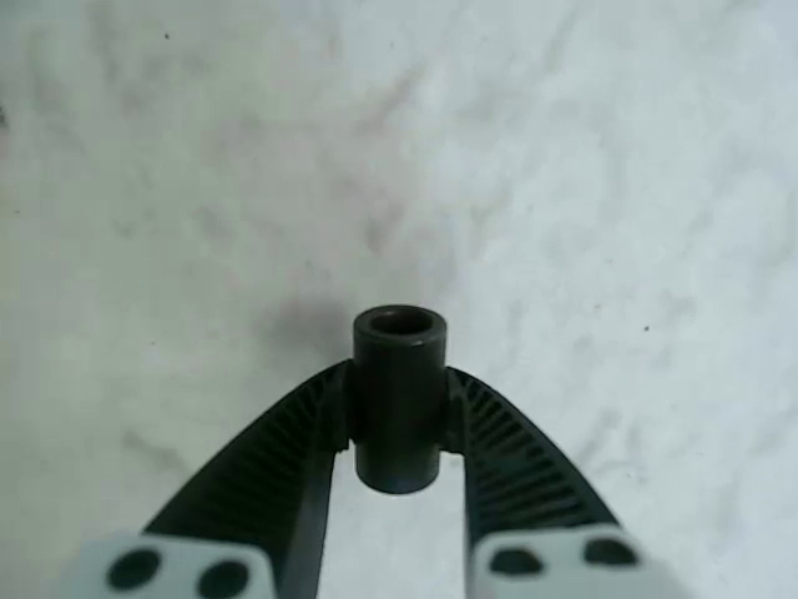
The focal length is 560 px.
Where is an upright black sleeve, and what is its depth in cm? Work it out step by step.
Pixel: (400, 368)
Edge pixels: (400, 305), (400, 493)
Size in the image = 493 - 305 = 188 px
True size ≈ 4.1 cm
Depth = focal length × true size / size in the image = 560 × 4.1 / 188 = 12.2 cm
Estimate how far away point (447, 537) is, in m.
0.152
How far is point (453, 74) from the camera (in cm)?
13.8
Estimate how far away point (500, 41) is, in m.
0.138
